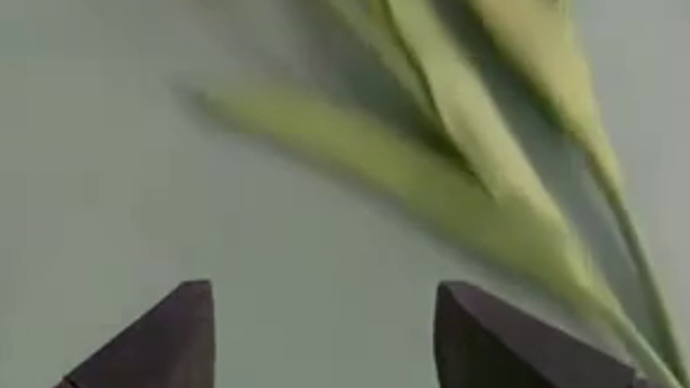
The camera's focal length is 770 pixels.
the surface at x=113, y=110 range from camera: 0.165 meters
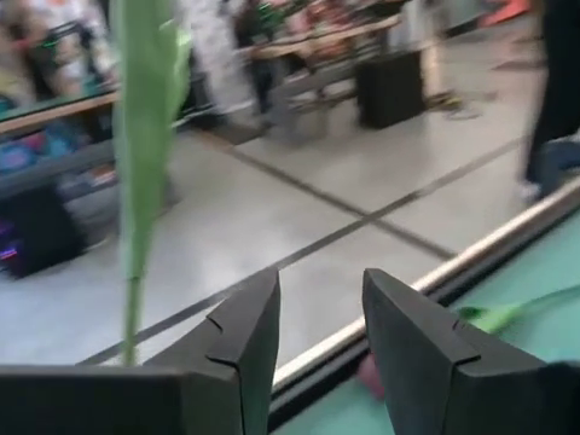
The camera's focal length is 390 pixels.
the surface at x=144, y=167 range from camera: 0.119 meters
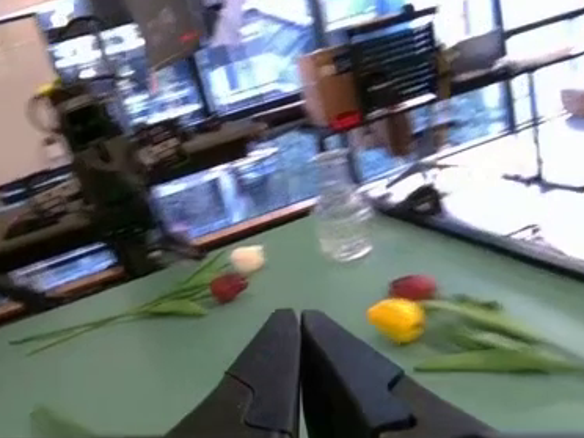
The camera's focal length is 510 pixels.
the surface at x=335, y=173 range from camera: 0.633 meters
